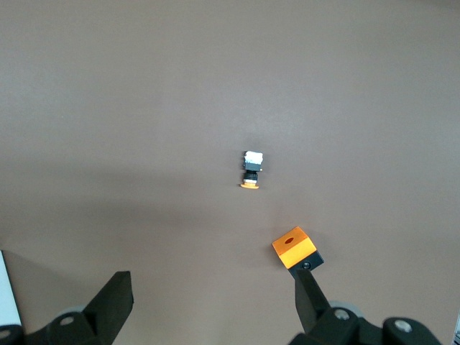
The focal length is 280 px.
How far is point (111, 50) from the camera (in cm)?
56.0
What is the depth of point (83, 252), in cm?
60.6
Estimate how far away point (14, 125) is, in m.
0.566
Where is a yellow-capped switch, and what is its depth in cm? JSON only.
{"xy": [295, 248], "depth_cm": 55.5}
